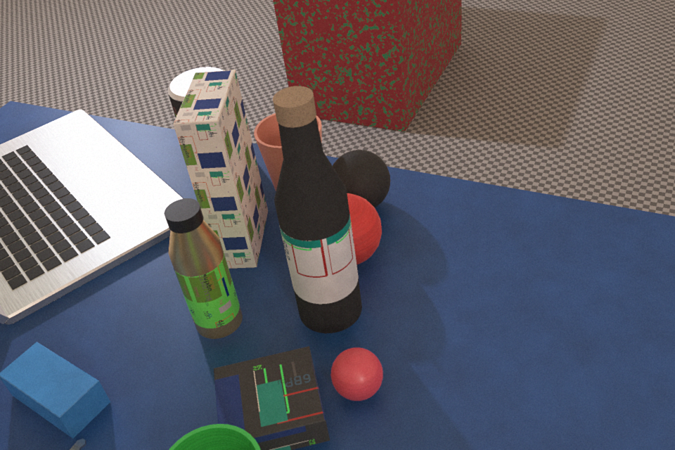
<question>how far between the box at pixel (x=223, y=164) and the bottle at pixel (x=314, y=219)
Roughly is fine. Use a full sentence.</question>
<answer>From the box at pixel (x=223, y=164) to the bottle at pixel (x=314, y=219) it is 5 inches.</answer>
<question>the bottle at pixel (x=314, y=219) how wide
Roughly is fine. Use a full sentence.</question>
<answer>From the image, the width of the bottle at pixel (x=314, y=219) is estimated at 2 inches.</answer>
<question>Need the farther of the bottle at pixel (x=314, y=219) and the ball at pixel (x=364, y=175) from the camera. Use a full sentence.</question>
<answer>In this photo, of the bottle at pixel (x=314, y=219) and the ball at pixel (x=364, y=175), the more distant one is the ball.</answer>
